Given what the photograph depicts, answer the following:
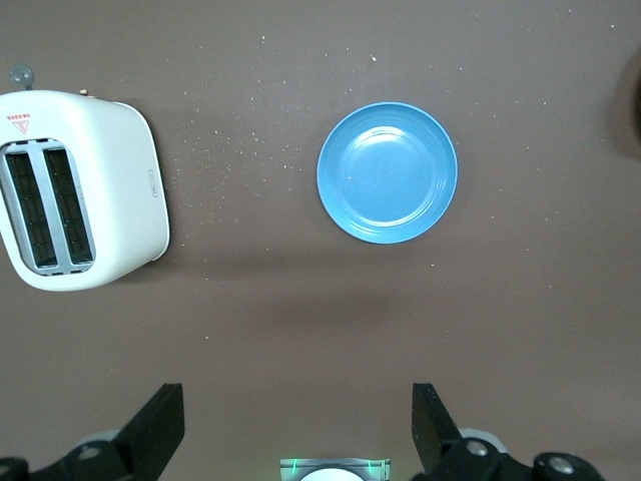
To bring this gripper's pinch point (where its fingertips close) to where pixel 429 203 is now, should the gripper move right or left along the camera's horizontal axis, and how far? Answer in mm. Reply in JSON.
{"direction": "right", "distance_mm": 163}

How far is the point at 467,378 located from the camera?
25.34 inches

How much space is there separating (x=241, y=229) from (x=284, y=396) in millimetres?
293

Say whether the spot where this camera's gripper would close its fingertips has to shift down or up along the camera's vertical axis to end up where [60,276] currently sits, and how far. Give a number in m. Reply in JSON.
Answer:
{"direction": "up", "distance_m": 0.026}

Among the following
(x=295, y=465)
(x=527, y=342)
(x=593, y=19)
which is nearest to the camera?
(x=593, y=19)

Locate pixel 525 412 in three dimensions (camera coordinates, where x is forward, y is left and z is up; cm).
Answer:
(65.7, -34.4, -28.6)

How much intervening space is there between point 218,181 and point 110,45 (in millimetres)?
235

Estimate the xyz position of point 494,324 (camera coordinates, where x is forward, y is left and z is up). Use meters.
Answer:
(0.621, -0.274, -0.128)

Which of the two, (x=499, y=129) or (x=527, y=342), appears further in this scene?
(x=527, y=342)

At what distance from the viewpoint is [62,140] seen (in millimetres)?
405

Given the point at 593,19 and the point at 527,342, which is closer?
the point at 593,19

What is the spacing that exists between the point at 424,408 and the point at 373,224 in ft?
1.494

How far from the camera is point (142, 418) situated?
0.122 m

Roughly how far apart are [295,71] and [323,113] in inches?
2.67

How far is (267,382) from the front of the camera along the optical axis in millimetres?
651

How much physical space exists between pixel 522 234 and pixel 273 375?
1.491 feet

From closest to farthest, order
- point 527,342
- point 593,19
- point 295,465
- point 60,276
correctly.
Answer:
point 60,276, point 593,19, point 527,342, point 295,465

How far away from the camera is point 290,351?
63.7cm

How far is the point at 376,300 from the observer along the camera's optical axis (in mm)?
615

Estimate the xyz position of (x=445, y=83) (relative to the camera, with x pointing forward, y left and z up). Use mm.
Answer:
(541, -170, 226)

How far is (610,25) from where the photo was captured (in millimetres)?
522

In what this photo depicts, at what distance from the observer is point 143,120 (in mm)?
539

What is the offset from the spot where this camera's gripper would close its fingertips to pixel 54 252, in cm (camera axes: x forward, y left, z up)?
(28.3, 30.3, 5.4)

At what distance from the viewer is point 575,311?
615 millimetres

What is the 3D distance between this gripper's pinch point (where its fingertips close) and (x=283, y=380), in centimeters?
51.6

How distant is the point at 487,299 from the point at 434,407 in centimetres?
53.4

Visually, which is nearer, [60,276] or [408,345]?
[60,276]
